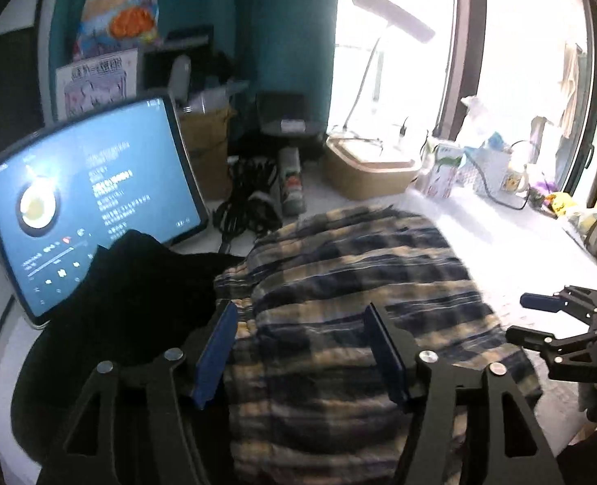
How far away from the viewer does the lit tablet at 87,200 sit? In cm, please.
17.7 cm

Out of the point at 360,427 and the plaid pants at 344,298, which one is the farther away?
the plaid pants at 344,298

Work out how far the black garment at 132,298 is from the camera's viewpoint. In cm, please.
16.3 cm

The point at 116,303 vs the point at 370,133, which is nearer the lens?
the point at 116,303

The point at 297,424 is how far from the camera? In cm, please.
9.4 cm

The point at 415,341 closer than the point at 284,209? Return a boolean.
true

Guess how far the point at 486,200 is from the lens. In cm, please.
43.4 cm

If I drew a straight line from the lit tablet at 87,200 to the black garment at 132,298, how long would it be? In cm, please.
11.5 cm

